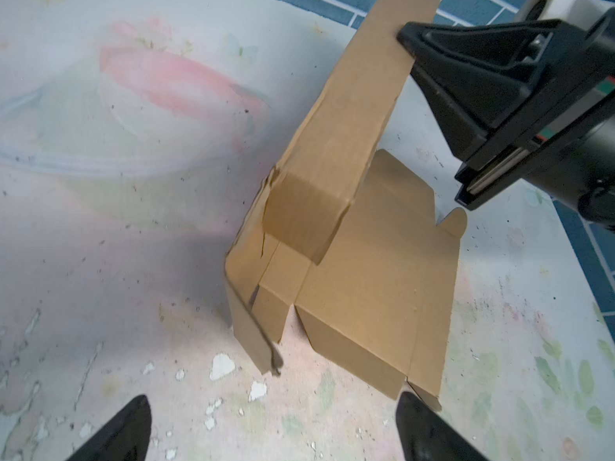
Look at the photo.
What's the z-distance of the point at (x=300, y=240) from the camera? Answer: 12.4 cm
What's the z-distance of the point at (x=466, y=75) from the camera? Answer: 14.9 cm
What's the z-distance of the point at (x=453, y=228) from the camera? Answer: 39.4 cm
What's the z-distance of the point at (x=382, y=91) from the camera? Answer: 14.9 cm
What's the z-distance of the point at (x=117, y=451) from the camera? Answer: 6.1 cm
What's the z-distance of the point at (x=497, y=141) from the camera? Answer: 15.2 cm
